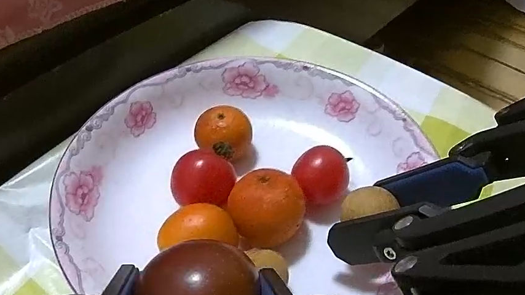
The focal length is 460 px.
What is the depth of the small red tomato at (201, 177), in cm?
21.2
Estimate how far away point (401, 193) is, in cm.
17.3
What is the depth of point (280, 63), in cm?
25.8
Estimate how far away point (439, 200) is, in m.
0.161
